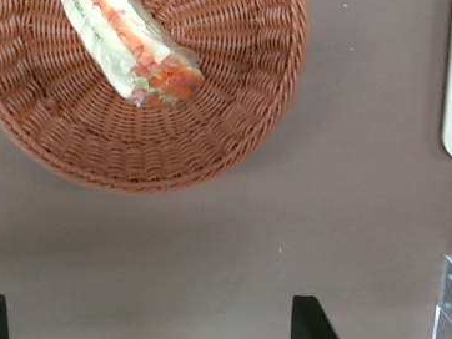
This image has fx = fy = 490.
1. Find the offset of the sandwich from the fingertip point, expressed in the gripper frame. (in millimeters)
left: 30 mm, up: 106 mm, forward: 218 mm
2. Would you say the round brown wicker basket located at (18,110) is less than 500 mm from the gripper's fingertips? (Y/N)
Y
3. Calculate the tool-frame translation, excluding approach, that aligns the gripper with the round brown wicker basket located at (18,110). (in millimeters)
left: 143 mm, up: 40 mm
